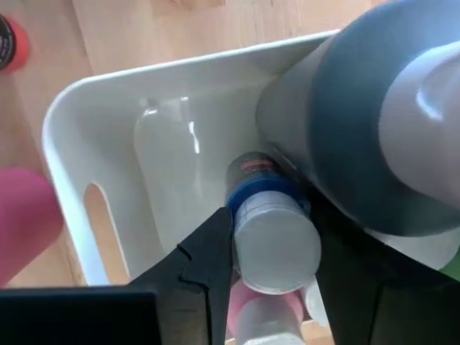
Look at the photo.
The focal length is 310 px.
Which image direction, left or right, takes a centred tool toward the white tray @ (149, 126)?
Left.
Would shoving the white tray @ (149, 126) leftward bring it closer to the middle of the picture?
No.
